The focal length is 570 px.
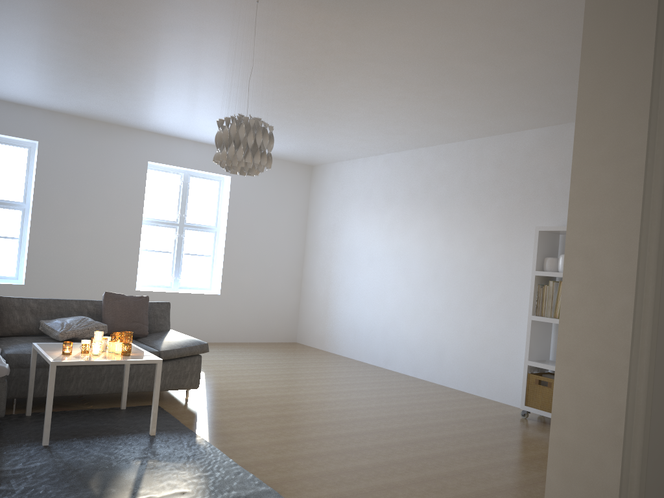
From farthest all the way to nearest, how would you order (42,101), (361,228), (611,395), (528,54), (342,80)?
1. (361,228)
2. (42,101)
3. (342,80)
4. (528,54)
5. (611,395)

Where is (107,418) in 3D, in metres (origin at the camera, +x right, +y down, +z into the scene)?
(-1.59, 1.14, 4.07)

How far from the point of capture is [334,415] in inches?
186

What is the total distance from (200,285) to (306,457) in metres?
5.11

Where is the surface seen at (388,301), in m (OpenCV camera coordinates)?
(0.72, 0.56, 7.37)

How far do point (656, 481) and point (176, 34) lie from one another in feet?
13.3

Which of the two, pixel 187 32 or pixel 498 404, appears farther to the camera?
pixel 498 404

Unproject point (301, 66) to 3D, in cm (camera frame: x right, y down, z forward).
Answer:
(-25, -153, 459)

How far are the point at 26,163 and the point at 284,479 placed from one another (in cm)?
562

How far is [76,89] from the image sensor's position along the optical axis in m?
5.86

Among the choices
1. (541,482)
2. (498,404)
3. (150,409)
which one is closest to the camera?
(541,482)

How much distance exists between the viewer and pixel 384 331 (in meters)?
7.38

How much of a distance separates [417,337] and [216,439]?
355 centimetres

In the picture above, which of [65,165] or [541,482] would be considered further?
[65,165]

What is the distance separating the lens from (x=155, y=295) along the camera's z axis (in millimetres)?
7725

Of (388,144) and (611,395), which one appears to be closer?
(611,395)

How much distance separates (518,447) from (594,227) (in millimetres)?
3617

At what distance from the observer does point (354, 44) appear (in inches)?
159

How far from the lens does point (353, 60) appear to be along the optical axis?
4.36m

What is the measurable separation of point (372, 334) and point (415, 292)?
0.96m

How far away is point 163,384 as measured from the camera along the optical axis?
4.64m

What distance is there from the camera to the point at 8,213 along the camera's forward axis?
6906 mm

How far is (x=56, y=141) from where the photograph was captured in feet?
22.8
